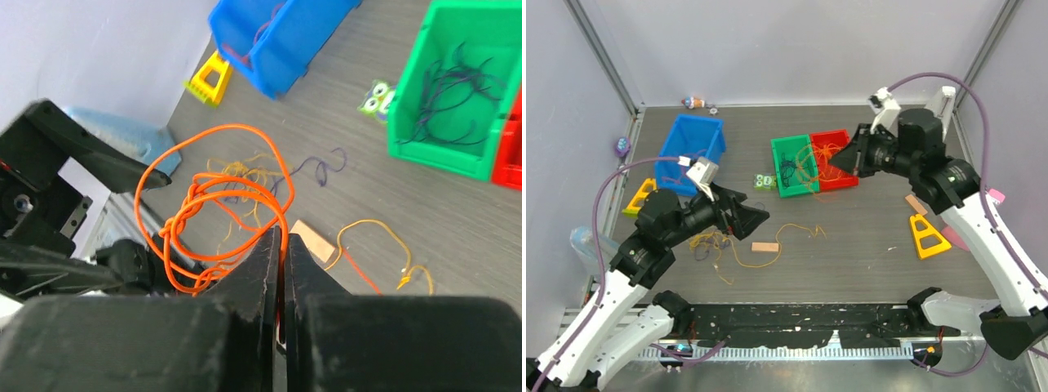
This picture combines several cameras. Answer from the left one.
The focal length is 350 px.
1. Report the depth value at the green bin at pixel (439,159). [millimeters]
In this image, the depth of the green bin at pixel (439,159) is roughly 390 millimeters.
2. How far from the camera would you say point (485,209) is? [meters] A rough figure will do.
Seen from the camera, point (485,209) lies at a depth of 0.38 meters.
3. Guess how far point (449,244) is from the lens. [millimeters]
In camera coordinates, point (449,244) has a depth of 400 millimeters.
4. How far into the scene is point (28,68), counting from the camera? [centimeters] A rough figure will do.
Seen from the camera, point (28,68) lies at a depth of 65 centimeters.
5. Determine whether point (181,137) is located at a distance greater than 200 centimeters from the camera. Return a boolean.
false
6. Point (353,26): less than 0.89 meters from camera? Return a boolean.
true
